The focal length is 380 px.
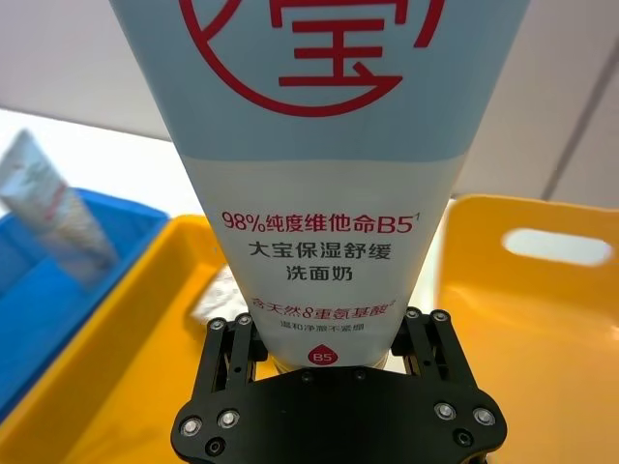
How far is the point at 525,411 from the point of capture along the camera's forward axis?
0.957ft

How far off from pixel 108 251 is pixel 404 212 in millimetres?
358

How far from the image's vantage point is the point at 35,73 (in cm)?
57.8

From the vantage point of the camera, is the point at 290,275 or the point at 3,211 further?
the point at 3,211

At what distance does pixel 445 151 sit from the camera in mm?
68

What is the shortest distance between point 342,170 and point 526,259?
12.45 inches

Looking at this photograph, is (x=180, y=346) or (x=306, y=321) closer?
(x=306, y=321)

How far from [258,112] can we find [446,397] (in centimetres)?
9.6

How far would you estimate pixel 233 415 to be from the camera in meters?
0.11

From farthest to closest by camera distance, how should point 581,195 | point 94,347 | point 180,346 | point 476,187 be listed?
point 476,187 → point 581,195 → point 180,346 → point 94,347

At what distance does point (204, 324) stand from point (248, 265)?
9.46 inches

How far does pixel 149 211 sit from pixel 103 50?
0.914 ft

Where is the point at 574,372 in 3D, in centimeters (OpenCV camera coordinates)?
(21.6, 11.6, 30.9)

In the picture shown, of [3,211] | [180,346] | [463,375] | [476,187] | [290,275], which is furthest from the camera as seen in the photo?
[3,211]

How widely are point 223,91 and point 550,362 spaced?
0.36 m

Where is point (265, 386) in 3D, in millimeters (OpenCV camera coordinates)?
(-14, 48, 118)

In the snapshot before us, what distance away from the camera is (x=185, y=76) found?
0.06 metres

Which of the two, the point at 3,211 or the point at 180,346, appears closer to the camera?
the point at 180,346

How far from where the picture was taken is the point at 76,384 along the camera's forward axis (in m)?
0.28

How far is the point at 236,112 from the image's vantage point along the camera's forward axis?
6.3cm

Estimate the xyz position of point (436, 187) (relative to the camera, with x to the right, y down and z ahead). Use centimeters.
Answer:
(2.4, -0.9, 7.4)

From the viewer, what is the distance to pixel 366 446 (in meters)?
0.10

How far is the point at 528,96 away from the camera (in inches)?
13.00
